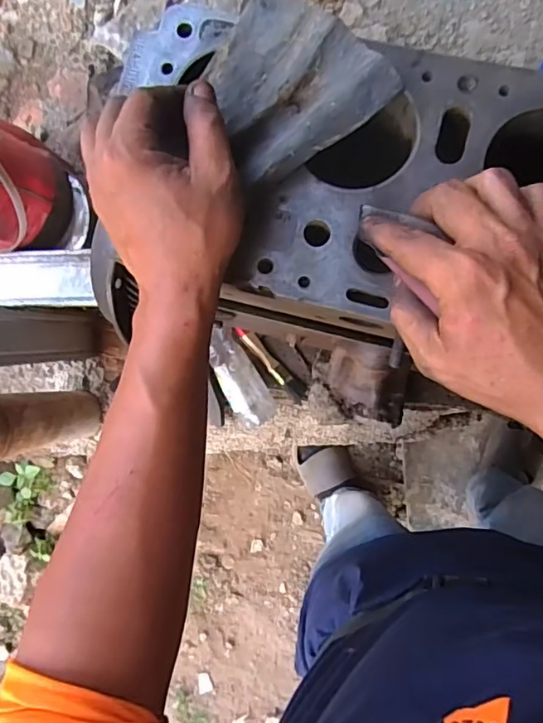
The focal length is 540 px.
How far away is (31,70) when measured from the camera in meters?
0.966

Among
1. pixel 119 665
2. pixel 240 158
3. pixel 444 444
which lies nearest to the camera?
pixel 119 665

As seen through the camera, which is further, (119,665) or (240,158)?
(240,158)

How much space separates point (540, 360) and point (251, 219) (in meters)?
0.197

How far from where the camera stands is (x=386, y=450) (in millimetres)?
1342

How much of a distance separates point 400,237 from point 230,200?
9.9 cm

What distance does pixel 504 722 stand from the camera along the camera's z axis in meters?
0.233

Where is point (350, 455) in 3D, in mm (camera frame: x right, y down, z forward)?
(195, 232, 1330)

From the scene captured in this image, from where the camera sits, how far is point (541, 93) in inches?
13.22

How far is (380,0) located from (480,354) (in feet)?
2.755

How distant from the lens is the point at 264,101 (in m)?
0.347

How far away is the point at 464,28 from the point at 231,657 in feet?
4.926

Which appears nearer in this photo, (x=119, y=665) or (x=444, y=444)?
(x=119, y=665)

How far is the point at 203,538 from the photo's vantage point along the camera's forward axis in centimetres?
137.5

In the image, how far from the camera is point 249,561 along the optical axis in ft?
4.606

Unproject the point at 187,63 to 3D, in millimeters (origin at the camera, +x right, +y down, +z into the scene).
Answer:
(-57, -203, 365)

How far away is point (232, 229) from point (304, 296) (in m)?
0.067

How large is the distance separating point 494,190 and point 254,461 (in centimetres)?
112.5

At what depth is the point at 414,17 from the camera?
854mm

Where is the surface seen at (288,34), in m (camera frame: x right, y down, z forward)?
(0.011, -0.206, 0.337)

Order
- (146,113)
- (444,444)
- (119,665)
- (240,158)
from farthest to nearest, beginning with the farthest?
(444,444), (240,158), (146,113), (119,665)

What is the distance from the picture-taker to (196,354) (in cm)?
31.8

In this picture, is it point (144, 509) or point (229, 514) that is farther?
point (229, 514)
